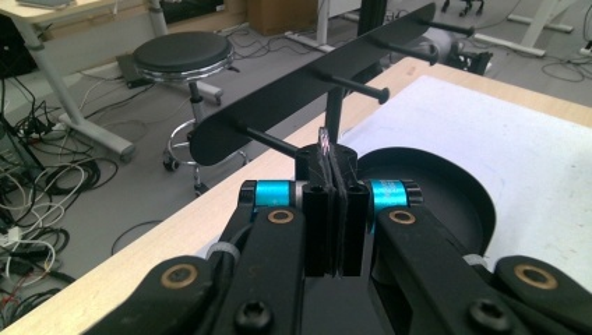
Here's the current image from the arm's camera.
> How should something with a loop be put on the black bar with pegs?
Slip the loop over a peg's end.
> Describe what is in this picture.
A black gripper with blue parts is over a wooden table, facing a black stand with a pegged bar and a round black dish, with a stool, desks and tangled cables in the background.
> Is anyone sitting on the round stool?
No, the stool is empty.
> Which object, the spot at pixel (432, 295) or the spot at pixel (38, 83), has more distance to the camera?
The spot at pixel (38, 83) is deeper.
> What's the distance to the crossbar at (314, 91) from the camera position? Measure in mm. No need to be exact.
The crossbar at (314, 91) sits about 176 millimeters away.
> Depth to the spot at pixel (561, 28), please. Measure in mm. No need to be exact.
Maybe 2592 millimeters.
